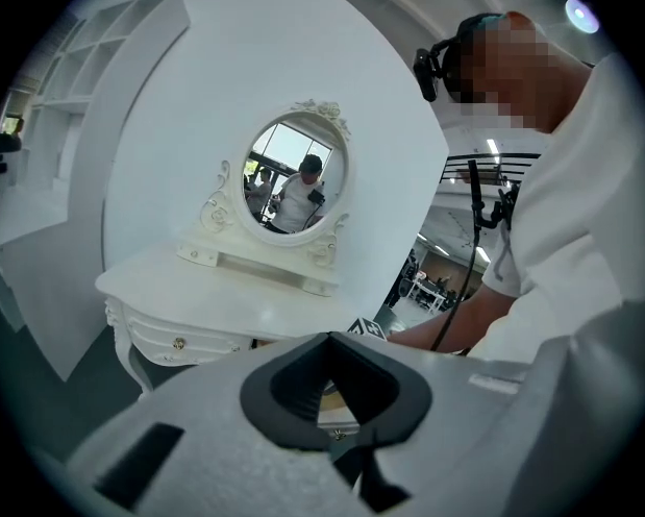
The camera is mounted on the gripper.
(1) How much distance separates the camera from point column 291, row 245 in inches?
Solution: approximately 29.8 in
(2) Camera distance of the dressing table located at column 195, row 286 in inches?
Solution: approximately 17.1 in
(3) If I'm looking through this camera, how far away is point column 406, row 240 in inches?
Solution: approximately 42.1 in
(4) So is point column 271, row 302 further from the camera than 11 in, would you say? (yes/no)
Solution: yes
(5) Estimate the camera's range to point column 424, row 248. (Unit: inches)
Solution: approximately 218.2 in
